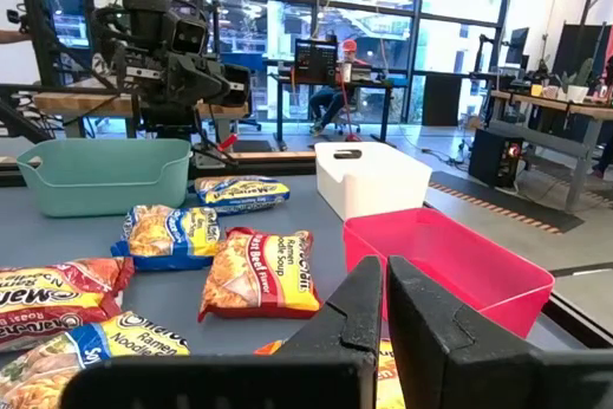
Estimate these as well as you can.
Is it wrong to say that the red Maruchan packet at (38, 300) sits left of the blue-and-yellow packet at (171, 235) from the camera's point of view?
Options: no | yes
no
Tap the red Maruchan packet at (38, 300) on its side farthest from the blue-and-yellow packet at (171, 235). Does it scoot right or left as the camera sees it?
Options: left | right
right
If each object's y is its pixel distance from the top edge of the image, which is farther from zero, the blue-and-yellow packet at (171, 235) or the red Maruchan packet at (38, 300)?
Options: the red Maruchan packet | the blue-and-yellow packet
the red Maruchan packet
